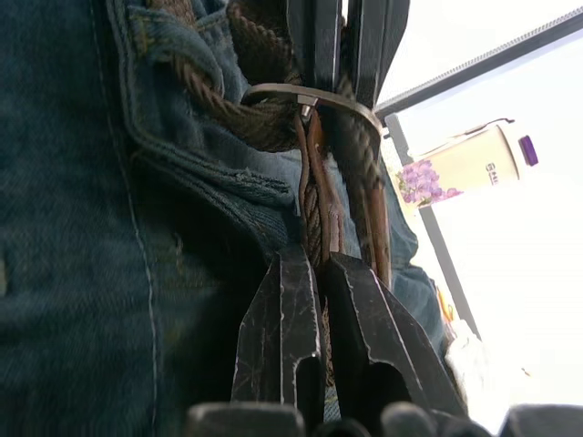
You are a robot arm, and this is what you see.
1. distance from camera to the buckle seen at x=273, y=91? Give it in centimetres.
Around 9.5 cm
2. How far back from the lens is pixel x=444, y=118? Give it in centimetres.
Around 77.1 cm
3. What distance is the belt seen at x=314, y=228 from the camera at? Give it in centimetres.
Around 10.1 cm
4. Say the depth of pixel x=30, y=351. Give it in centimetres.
Around 6.6 cm
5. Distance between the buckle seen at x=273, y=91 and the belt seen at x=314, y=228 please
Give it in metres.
Around 0.039 m
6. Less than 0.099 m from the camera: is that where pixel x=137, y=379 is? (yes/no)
Yes
